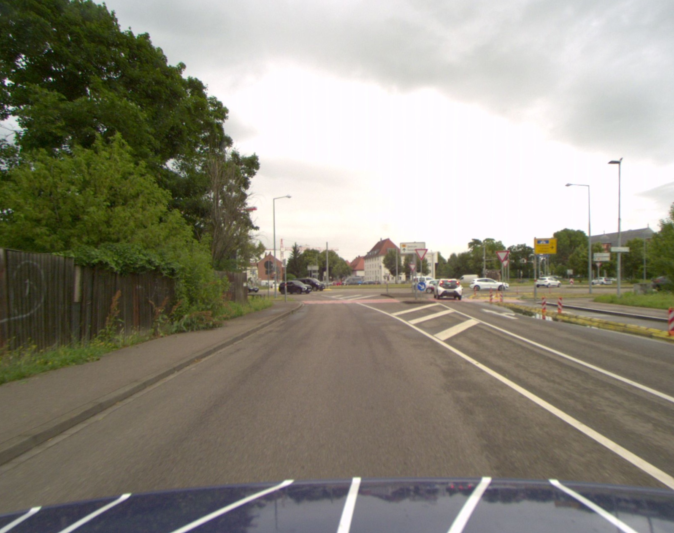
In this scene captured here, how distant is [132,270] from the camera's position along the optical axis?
966cm

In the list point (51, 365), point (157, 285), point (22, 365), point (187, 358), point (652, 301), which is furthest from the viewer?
point (652, 301)

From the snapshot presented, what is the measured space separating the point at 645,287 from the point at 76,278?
30563mm

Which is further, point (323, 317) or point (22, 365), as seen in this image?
point (323, 317)

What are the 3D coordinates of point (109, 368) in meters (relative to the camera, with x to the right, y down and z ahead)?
(-4.30, 1.96, 7.48)

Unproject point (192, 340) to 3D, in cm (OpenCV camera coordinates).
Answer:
(-398, 207, 1081)

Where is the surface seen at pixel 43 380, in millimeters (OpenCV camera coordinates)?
(-4842, 1906, 6555)

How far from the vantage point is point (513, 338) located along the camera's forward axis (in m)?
9.67

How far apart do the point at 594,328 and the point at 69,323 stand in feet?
45.8

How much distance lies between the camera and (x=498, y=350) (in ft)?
26.9

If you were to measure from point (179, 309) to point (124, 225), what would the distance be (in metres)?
3.63

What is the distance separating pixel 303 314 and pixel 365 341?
10744 millimetres

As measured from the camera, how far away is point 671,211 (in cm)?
2506

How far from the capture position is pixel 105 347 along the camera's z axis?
867 centimetres

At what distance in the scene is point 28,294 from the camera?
7.06 m

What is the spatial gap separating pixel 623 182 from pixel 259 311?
21.7 meters

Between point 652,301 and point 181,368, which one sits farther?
point 652,301

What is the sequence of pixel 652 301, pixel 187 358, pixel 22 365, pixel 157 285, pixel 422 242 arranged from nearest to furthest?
pixel 22 365
pixel 187 358
pixel 157 285
pixel 652 301
pixel 422 242

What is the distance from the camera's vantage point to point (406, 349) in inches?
342

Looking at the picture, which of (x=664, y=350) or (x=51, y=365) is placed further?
(x=664, y=350)

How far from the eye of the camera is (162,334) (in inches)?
421

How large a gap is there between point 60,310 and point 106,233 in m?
5.36

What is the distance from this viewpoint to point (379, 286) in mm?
54980
